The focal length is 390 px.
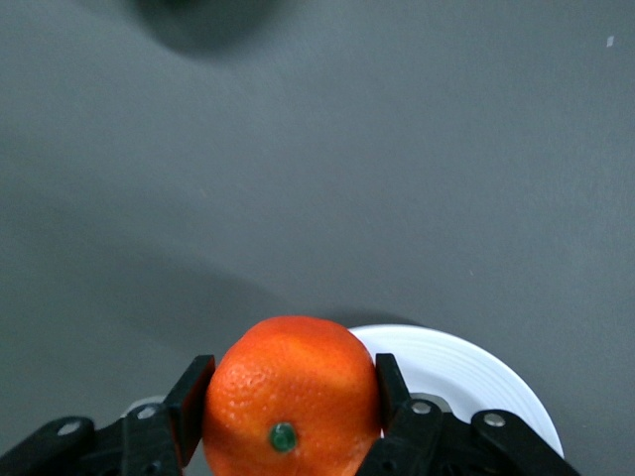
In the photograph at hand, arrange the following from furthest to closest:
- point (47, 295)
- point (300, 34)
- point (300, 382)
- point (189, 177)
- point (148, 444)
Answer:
1. point (47, 295)
2. point (189, 177)
3. point (300, 34)
4. point (300, 382)
5. point (148, 444)

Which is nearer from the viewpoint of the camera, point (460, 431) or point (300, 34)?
point (460, 431)

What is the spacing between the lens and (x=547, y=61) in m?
0.24

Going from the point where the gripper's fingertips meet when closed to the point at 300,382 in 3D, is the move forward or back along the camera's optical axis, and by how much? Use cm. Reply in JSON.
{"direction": "back", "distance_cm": 4.3}

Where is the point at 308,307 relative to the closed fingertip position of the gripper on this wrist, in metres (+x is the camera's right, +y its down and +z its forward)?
(0.001, -0.015, 0.114)

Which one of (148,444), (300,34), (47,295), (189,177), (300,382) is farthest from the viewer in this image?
(47,295)

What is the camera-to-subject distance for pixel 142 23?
0.26 meters

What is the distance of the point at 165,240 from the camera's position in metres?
0.28

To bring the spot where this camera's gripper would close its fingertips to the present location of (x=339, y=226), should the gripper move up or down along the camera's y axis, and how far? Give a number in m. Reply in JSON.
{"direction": "up", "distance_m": 0.073}

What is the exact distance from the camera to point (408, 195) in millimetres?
262

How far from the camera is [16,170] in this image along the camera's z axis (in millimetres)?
287

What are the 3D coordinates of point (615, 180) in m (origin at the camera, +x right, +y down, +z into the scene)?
(0.192, -0.040, 0.248)

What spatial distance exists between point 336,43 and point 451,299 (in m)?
0.19

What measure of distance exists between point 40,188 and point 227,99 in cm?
16.0

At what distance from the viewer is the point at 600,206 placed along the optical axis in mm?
251

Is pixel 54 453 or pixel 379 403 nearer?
pixel 54 453

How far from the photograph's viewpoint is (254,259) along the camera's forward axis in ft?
0.91

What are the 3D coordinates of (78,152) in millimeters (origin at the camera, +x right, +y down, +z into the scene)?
(-178, -66, 280)

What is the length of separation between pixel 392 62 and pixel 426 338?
0.589ft

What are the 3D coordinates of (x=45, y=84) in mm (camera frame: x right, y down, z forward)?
(-200, -114, 276)

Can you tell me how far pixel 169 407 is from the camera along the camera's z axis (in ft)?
0.38

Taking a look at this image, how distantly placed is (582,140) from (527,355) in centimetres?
14.9

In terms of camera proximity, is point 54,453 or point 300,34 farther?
point 300,34

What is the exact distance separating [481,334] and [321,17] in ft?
0.79

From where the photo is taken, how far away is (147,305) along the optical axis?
291mm

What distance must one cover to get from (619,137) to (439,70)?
0.403 feet

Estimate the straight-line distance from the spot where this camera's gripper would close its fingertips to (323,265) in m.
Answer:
0.12
